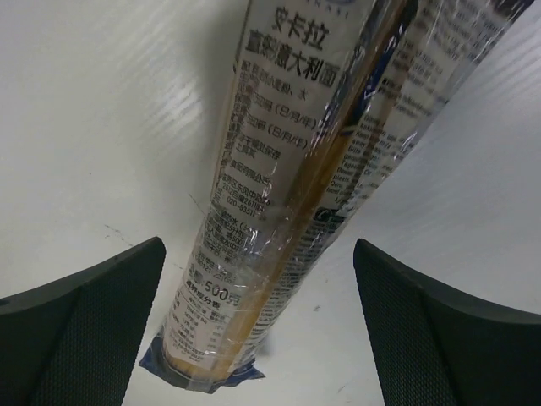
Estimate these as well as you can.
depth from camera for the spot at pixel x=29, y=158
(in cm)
Relative to the camera, the spot at pixel x=29, y=158 sits at a depth of 16.8 centimetres.
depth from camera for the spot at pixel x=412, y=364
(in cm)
Relative to the camera, the spot at pixel x=412, y=364 sits at a depth of 8.6 centimetres.
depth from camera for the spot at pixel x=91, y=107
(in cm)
Relative to the camera, the spot at pixel x=91, y=107 sits at a depth of 15.0 centimetres.
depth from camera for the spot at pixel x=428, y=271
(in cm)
Relative to the camera, the spot at pixel x=428, y=271 sits at a depth of 18.6 centimetres.
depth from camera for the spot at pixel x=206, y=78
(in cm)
Relative to the camera, the spot at pixel x=206, y=78 sits at a depth of 13.9 centimetres.
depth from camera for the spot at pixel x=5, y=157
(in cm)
Relative to the camera, the spot at pixel x=5, y=157 sits at a depth of 16.9 centimetres.
